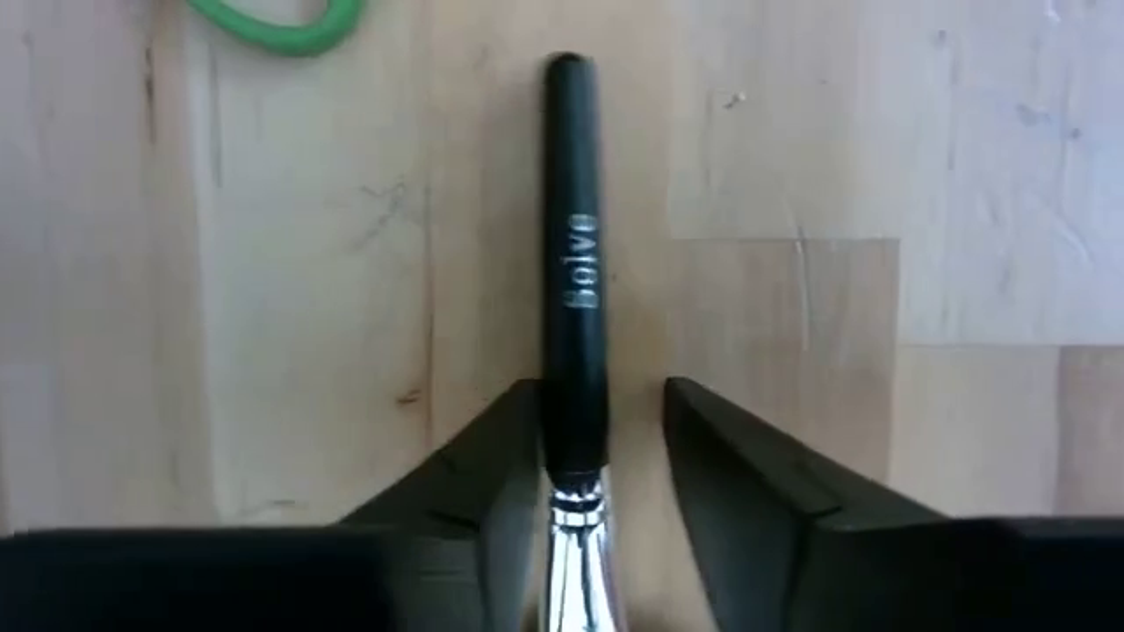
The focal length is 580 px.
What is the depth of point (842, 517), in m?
0.06
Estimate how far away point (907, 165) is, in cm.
10.0
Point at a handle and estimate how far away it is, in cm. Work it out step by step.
Location: (575, 376)
Edges: (574, 55), (574, 488)
Span in pixels = 488 - 55 = 433 px
True span ≈ 7.4 cm
Distance from the camera = focal length · true span / span in pixels = 580 · 7.4 / 433 = 9.9 cm
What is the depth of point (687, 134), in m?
0.10
